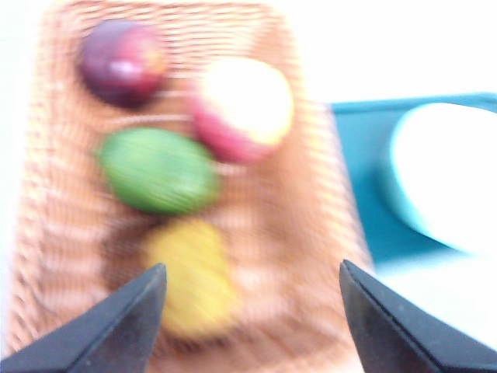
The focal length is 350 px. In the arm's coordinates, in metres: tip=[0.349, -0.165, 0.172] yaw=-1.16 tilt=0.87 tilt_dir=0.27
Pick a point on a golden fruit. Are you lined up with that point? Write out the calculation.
Golden fruit: pixel (190, 283)
Going straight down, the gripper lands at: (227, 316)
Error right in the image ≈ -0.023 m
Error up in the image ≈ 0.017 m
Image right, in the arm's axes = (cos(yaw), sin(yaw)) = (cos(-1.16), sin(-1.16)) = (0.399, -0.917)
Image up, in the arm's axes = (-sin(yaw), cos(yaw)) = (0.917, 0.399)
Move = error right × image right + error up × image up = -0.023 × (0.399, -0.917) + 0.017 × (0.917, 0.399) = (0.006, 0.028) m
Goal = tip + move = (0.349, -0.165) + (0.006, 0.028) = (0.355, -0.137) m
Distance to move = √(0.006² + 0.028²) = 0.029 m
Lined up (within 0.02 m)? 0.029 ≥ 0.02, so no
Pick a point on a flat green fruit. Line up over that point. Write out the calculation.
Flat green fruit: pixel (159, 170)
Going straight down, the gripper lands at: (227, 316)
Error right in the image ≈ -0.049 m
Error up in the image ≈ 0.083 m
Image right, in the arm's axes = (cos(yaw), sin(yaw)) = (cos(-1.16), sin(-1.16)) = (0.399, -0.917)
Image up, in the arm's axes = (-sin(yaw), cos(yaw)) = (0.917, 0.399)
Move = error right × image right + error up × image up = -0.049 × (0.399, -0.917) + 0.083 × (0.917, 0.399) = (0.057, 0.078) m
Goal = tip + move = (0.349, -0.165) + (0.057, 0.078) = (0.406, -0.087) m
Distance to move = √(0.057² + 0.078²) = 0.097 m
Already lined up (within 0.02 m)? 0.097 ≥ 0.02, so no
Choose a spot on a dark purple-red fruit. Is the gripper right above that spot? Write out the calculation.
Dark purple-red fruit: pixel (120, 63)
Going straight down, the gripper lands at: (227, 316)
Error right in the image ≈ -0.083 m
Error up in the image ≈ 0.156 m
Image right, in the arm's axes = (cos(yaw), sin(yaw)) = (cos(-1.16), sin(-1.16)) = (0.399, -0.917)
Image up, in the arm's axes = (-sin(yaw), cos(yaw)) = (0.917, 0.399)
Move = error right × image right + error up × image up = -0.083 × (0.399, -0.917) + 0.156 × (0.917, 0.399) = (0.110, 0.138) m
Goal = tip + move = (0.349, -0.165) + (0.110, 0.138) = (0.459, -0.027) m
Distance to move = √(0.110² + 0.138²) = 0.176 m
Lined up (within 0.02 m)? 0.176 ≥ 0.02, so no
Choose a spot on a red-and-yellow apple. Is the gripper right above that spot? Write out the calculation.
Red-and-yellow apple: pixel (245, 108)
Going straight down, the gripper lands at: (227, 316)
Error right in the image ≈ 0.003 m
Error up in the image ≈ 0.124 m
Image right, in the arm's axes = (cos(yaw), sin(yaw)) = (cos(-1.16), sin(-1.16)) = (0.399, -0.917)
Image up, in the arm's axes = (-sin(yaw), cos(yaw)) = (0.917, 0.399)
Move = error right × image right + error up × image up = 0.003 × (0.399, -0.917) + 0.124 × (0.917, 0.399) = (0.115, 0.047) m
Goal = tip + move = (0.349, -0.165) + (0.115, 0.047) = (0.464, -0.118) m
Distance to move = √(0.115² + 0.047²) = 0.124 m
Lined up (within 0.02 m)? 0.124 ≥ 0.02, so no
